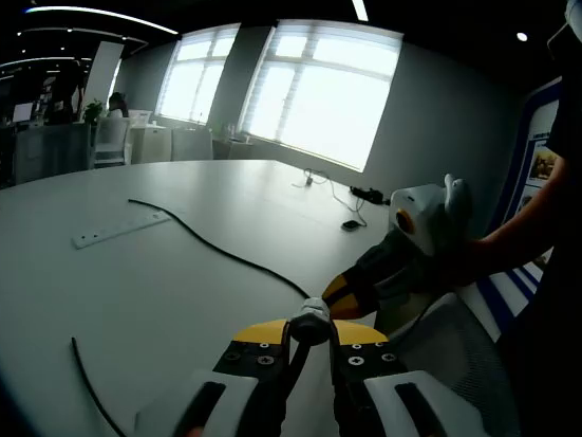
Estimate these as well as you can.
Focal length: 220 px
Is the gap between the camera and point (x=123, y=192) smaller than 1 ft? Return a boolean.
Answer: False
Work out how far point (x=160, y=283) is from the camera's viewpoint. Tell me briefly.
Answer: The camera is 1.1 ft from point (x=160, y=283).
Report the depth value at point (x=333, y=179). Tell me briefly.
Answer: It's roughly 8.0 ft from the lens.
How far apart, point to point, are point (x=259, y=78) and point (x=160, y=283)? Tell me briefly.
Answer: 10.5 ft or so.
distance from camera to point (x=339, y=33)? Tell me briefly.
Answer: The depth is 6.9 ft.
